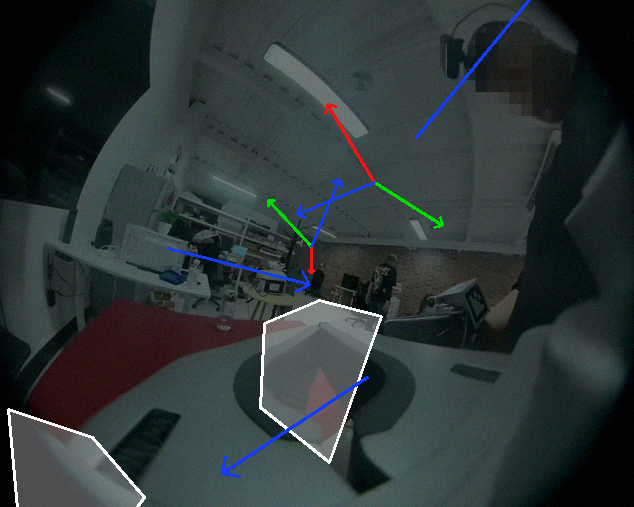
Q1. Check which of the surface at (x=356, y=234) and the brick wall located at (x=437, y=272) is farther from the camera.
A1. the surface at (x=356, y=234)

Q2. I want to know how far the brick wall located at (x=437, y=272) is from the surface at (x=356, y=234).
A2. 3.19m

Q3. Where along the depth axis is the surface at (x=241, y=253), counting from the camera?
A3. 3.32m

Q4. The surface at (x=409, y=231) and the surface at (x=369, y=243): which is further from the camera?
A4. the surface at (x=369, y=243)

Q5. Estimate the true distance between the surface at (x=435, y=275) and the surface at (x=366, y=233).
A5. 2.73m

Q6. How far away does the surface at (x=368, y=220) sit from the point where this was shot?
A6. 4.53m

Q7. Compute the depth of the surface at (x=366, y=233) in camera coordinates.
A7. 5.37m

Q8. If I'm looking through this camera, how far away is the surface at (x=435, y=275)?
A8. 3.62m

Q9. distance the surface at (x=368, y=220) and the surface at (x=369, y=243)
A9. 1.03m

